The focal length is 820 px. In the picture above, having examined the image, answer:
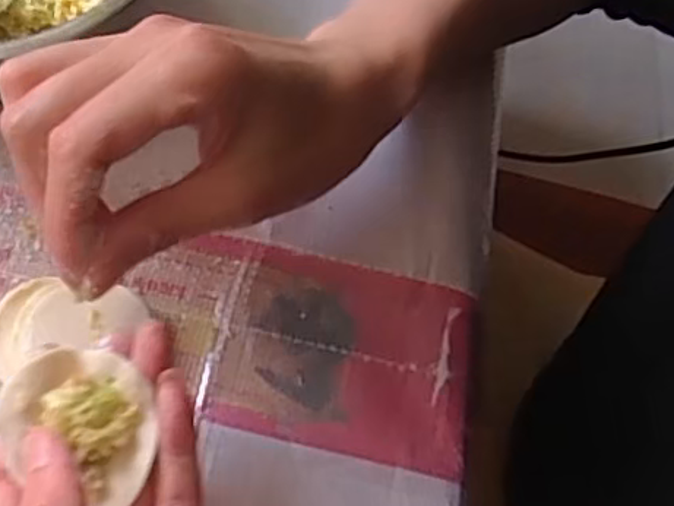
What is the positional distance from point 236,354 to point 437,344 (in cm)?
8.0

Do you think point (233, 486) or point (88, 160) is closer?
point (88, 160)

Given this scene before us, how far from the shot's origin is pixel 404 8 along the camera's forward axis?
0.314 meters

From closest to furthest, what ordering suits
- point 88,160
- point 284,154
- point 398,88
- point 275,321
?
1. point 88,160
2. point 284,154
3. point 398,88
4. point 275,321

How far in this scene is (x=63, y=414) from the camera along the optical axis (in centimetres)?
25.0

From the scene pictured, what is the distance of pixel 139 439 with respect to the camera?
258mm

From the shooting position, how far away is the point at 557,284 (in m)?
0.625

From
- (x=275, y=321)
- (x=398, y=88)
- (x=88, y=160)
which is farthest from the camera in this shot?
(x=275, y=321)

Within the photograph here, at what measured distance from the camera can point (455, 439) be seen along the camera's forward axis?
32.7 centimetres

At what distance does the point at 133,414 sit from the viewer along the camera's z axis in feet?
0.851

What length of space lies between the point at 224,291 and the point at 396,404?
7.7 cm

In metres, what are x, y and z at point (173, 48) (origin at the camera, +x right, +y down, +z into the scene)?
(-0.046, -0.058, 0.223)

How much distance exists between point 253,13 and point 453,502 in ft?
0.754

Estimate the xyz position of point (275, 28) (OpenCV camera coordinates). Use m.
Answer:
(-0.030, -0.111, 0.394)

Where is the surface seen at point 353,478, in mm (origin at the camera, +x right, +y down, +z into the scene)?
(4, 80, 313)

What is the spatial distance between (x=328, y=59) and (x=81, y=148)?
98mm

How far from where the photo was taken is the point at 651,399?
1.295ft

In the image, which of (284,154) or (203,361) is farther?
(203,361)

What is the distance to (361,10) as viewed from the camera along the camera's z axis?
12.28 inches

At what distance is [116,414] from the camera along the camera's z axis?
0.847 feet

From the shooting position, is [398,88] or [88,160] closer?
[88,160]

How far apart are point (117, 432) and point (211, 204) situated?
76 millimetres

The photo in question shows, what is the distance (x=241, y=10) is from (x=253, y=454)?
0.674 feet
